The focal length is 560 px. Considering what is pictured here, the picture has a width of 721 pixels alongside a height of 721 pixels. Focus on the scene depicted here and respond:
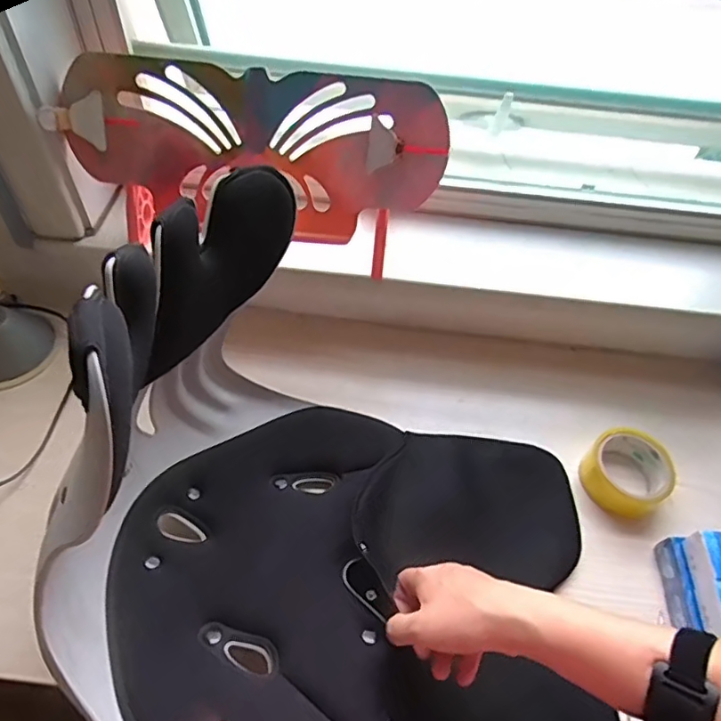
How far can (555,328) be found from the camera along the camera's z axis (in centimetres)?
79.9

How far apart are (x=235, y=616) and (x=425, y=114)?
22.05 inches

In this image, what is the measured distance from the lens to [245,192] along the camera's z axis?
487 millimetres

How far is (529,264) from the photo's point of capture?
880 mm

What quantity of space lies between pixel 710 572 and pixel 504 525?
20.8 cm

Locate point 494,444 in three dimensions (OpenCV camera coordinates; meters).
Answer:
(0.167, 0.105, 0.700)

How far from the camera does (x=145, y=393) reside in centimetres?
58.8

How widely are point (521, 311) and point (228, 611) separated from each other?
1.714 feet

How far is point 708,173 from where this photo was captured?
3.464 feet

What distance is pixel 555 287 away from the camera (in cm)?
89.9

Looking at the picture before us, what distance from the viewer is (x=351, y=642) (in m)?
0.499

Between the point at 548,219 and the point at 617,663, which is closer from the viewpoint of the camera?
the point at 617,663

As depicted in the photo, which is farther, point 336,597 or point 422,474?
point 422,474

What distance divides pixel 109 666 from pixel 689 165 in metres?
1.206

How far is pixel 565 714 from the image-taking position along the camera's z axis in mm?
509

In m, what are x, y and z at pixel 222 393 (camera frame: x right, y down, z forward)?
(-0.165, 0.040, 0.672)

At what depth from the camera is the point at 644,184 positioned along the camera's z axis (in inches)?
39.60

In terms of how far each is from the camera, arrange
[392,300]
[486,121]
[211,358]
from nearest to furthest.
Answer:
[211,358], [392,300], [486,121]

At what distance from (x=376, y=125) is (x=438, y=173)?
91 millimetres

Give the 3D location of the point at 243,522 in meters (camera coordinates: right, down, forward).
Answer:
(-0.126, 0.175, 0.606)

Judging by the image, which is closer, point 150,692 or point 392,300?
point 150,692

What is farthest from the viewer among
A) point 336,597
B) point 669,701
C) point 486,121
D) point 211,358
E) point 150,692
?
point 486,121

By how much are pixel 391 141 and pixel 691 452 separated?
1.825ft
